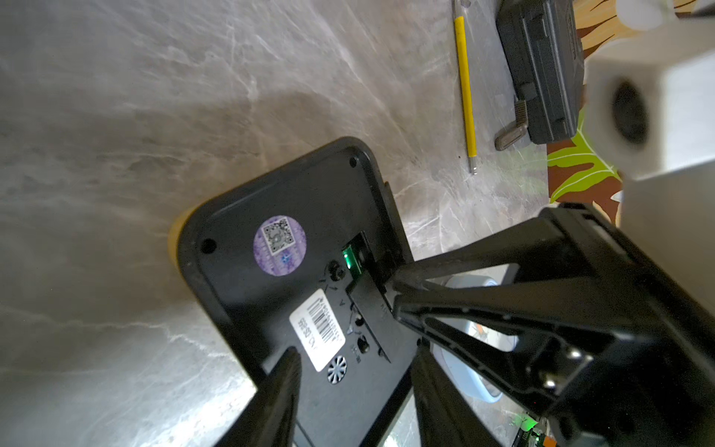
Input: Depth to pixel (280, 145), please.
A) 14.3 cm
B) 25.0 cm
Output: A
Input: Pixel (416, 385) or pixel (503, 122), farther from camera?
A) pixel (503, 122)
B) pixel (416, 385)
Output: A
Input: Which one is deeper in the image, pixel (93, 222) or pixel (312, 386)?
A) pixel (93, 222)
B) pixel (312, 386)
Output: B
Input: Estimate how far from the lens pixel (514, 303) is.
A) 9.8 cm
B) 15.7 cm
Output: A
